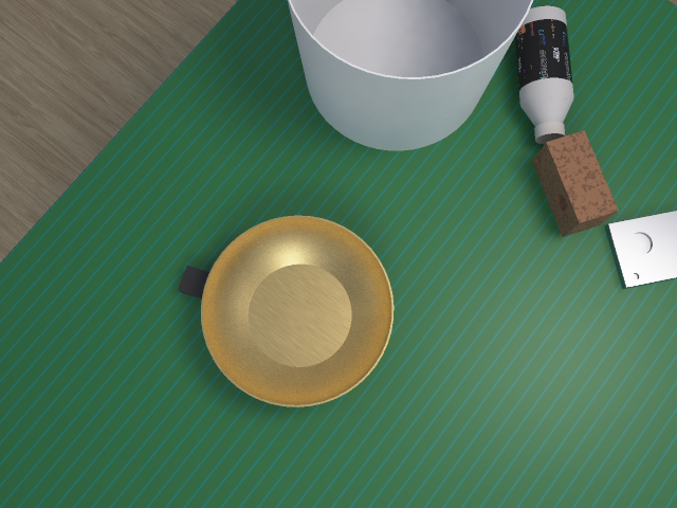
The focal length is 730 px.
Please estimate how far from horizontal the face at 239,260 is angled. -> 47 degrees
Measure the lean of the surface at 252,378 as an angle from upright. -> 43 degrees
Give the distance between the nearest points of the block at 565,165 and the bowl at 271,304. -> 0.19 meters
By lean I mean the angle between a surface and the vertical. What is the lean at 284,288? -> 90 degrees
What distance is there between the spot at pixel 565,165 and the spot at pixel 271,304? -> 0.32 meters
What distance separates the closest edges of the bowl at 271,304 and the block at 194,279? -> 0.02 meters
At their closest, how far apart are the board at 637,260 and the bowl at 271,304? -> 0.24 meters
